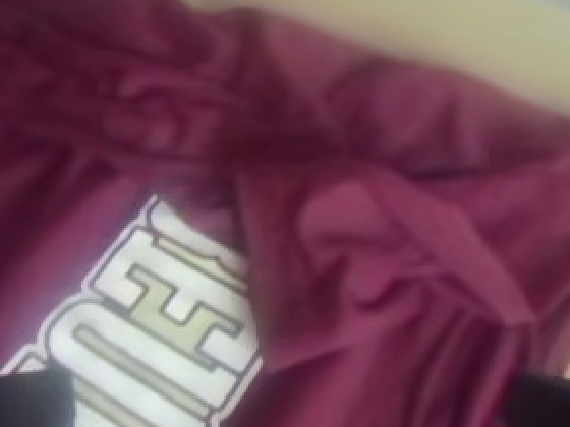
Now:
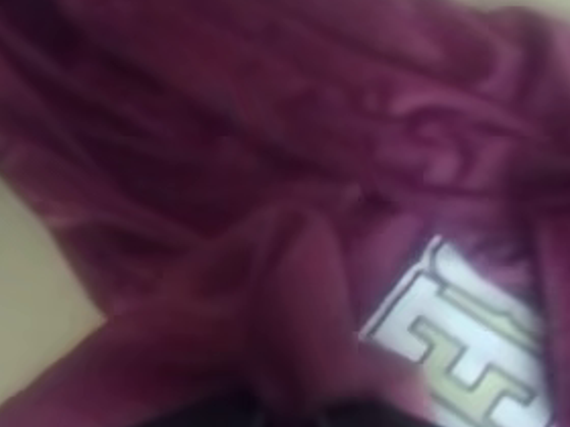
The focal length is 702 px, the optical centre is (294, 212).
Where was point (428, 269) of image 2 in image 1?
[144, 224]
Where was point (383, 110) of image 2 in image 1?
[113, 93]
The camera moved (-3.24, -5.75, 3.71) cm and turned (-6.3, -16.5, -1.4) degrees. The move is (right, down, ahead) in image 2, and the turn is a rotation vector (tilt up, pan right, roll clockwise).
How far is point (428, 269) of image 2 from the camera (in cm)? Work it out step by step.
In image 1: (144, 224)
Lens distortion: small
With the camera's turn undone = (144, 224) rotated by (6.3, 16.5, 1.4) degrees = (349, 145)
Shift in y = 145 - 269 = -124 px
Pixels from centre = 145 - 212 = -67 px
Depth = (focal length * move down - pixels from centre * move ahead) / shift = (702 * (-5.75) - (-67) * 3.71) / (-124) = (-4036.5 - (-248.57)) / (-124) = -3787.93 / (-124) = 30.5 cm
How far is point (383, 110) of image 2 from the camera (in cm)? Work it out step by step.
In image 1: (113, 93)
Lens distortion: too large to triangulate
Depth ≈ 33.0 cm
